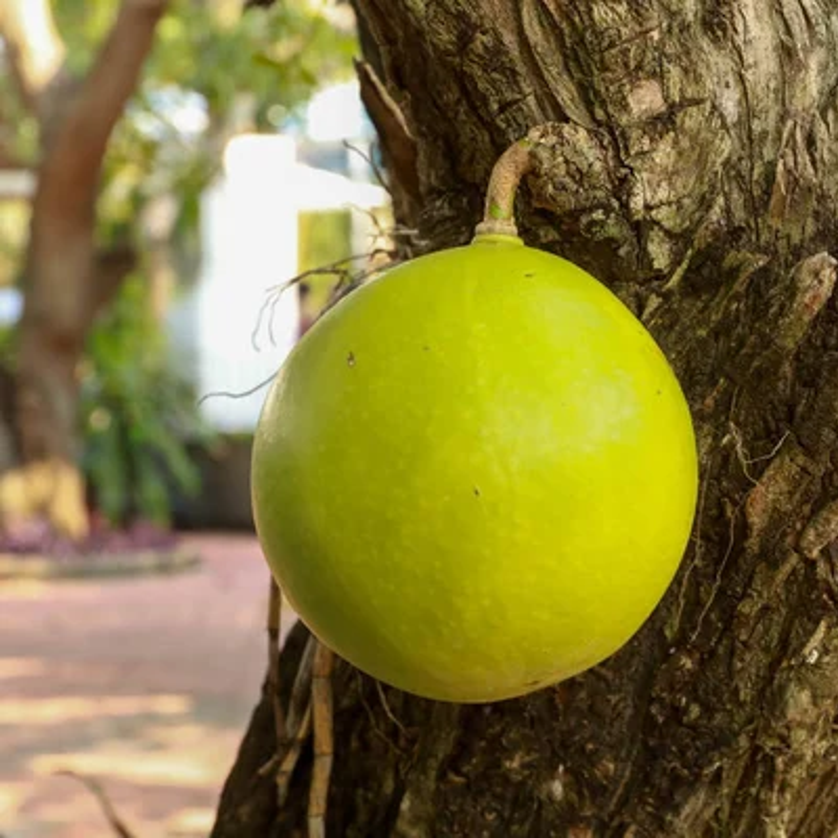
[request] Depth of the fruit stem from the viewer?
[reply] Approximately 903 mm
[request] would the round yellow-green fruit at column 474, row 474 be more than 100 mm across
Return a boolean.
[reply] True
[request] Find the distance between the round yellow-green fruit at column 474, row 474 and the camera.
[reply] Approximately 824 mm
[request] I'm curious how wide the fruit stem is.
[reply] Approximately 11 mm
